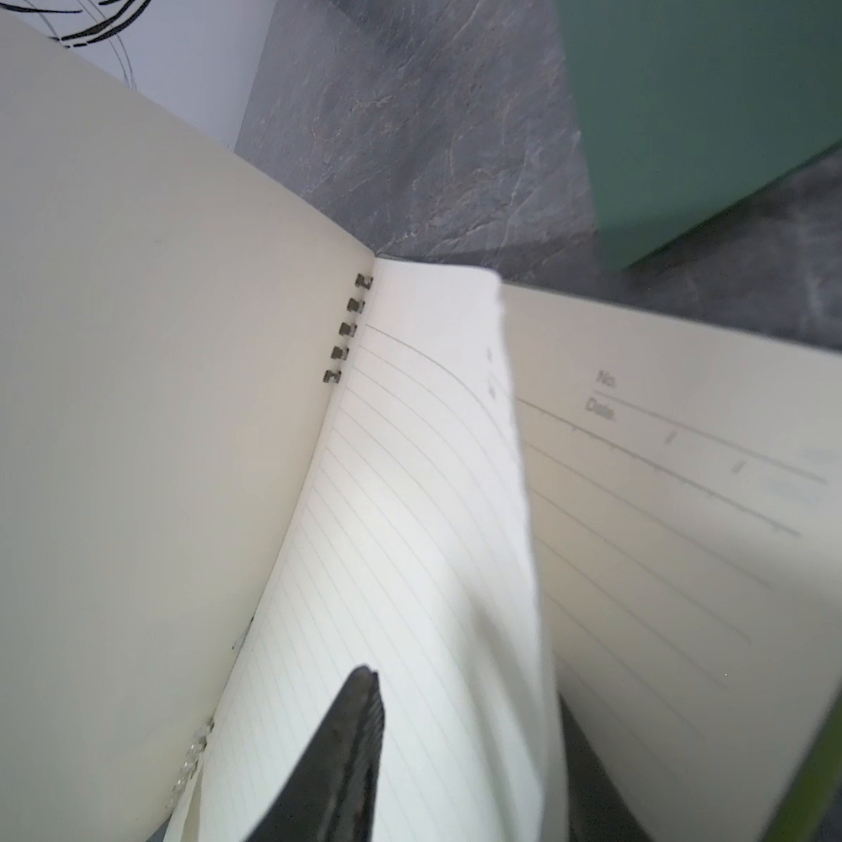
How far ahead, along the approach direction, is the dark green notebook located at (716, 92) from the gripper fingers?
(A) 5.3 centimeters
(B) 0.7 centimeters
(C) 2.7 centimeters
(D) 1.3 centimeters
A
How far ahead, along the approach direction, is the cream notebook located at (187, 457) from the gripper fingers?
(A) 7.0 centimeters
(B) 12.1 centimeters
A
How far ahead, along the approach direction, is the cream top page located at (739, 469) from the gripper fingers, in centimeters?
0.7 centimeters
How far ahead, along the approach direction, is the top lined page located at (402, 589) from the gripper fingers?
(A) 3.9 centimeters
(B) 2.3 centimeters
A
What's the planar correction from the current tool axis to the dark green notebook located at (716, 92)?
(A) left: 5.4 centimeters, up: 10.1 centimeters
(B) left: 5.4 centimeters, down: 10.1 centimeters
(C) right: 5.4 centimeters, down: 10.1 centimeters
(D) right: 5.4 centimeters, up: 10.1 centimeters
D
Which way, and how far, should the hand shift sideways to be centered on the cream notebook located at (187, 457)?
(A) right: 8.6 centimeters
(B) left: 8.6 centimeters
B
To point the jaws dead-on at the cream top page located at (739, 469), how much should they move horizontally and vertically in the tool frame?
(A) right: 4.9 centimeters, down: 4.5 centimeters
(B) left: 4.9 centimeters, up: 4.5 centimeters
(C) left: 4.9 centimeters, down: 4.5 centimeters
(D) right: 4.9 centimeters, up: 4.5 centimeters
D
